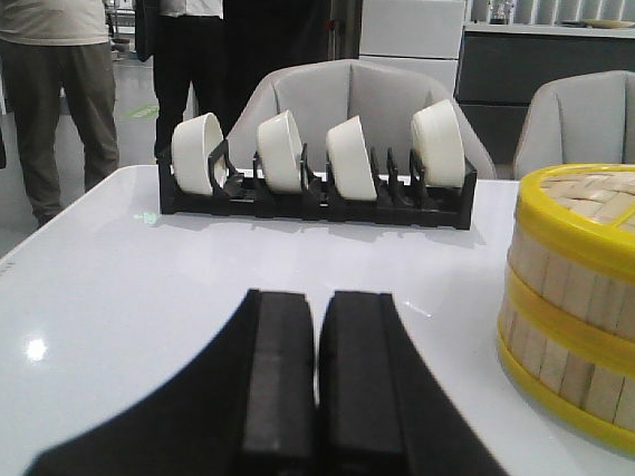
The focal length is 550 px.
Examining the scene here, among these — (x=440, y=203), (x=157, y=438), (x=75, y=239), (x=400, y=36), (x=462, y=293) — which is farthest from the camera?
(x=400, y=36)

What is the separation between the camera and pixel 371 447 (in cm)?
7.5

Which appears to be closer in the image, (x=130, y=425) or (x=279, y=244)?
(x=130, y=425)

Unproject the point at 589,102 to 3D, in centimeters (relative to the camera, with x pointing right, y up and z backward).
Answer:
(51.5, 25.8, -103.0)

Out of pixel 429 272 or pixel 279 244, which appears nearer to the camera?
pixel 429 272

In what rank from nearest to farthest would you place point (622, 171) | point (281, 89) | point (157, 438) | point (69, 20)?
point (157, 438) < point (622, 171) < point (281, 89) < point (69, 20)

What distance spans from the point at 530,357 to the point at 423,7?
9.123 feet

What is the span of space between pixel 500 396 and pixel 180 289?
30.4cm

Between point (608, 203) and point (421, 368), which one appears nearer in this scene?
point (421, 368)

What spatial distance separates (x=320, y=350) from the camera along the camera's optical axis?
0.109 m

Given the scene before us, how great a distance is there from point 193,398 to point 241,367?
0.040 feet

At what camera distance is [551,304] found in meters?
0.381

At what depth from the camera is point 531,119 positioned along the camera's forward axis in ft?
3.320

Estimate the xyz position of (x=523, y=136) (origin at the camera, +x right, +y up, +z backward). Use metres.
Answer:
(0.379, 0.187, -0.999)

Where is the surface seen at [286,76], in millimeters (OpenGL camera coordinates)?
(-59, 305, -1018)

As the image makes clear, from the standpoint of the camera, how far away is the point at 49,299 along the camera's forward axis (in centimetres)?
51.1

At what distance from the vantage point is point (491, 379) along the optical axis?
43.0 cm

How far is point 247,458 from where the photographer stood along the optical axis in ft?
0.241

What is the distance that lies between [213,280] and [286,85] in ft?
1.839

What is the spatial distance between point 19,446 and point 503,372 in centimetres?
34.3

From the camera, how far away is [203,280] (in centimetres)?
55.8

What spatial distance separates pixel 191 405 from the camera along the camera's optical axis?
0.078m

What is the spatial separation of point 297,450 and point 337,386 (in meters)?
0.015
